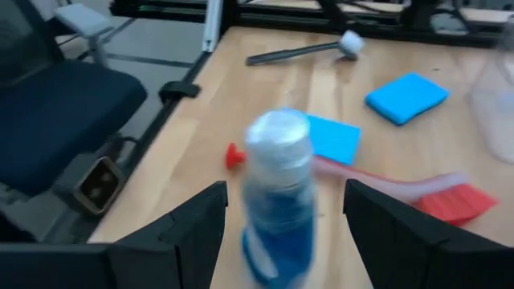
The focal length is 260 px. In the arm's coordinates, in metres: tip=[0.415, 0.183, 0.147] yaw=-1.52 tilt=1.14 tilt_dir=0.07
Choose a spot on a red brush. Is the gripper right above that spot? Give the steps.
Red brush: pixel (458, 204)
Spot straight below the gripper: below the picture
Error right in the picture: about 0.164 m
Error up in the picture: about 0.062 m
Picture right, in the arm's axes = (cos(yaw), sin(yaw)) = (cos(-1.52), sin(-1.52)) = (0.051, -0.999)
Picture up, in the arm's axes = (-sin(yaw), cos(yaw)) = (0.999, 0.051)
Move = error right * picture right + error up * picture up = 0.164 * (0.051, -0.999) + 0.062 * (0.999, 0.051) = (0.070, -0.161) m
New position = tip + move = (0.415, 0.183) + (0.070, -0.161) = (0.485, 0.022) m
Length of the move = sqrt(0.070^2 + (-0.161)^2) = 0.176 m
Lined up (within 0.02 m)? 0.176 >= 0.02, so no
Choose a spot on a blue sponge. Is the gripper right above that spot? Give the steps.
Blue sponge: pixel (407, 96)
Spot straight below the gripper: below the picture
Error right in the picture: about 0.190 m
Error up in the picture: about 0.235 m
Picture right, in the arm's axes = (cos(yaw), sin(yaw)) = (cos(-1.52), sin(-1.52)) = (0.051, -0.999)
Picture up, in the arm's axes = (-sin(yaw), cos(yaw)) = (0.999, 0.051)
Move = error right * picture right + error up * picture up = 0.190 * (0.051, -0.999) + 0.235 * (0.999, 0.051) = (0.244, -0.178) m
New position = tip + move = (0.415, 0.183) + (0.244, -0.178) = (0.659, 0.005) m
Length of the move = sqrt(0.244^2 + (-0.178)^2) = 0.302 m
Lined up (within 0.02 m)? 0.302 >= 0.02, so no
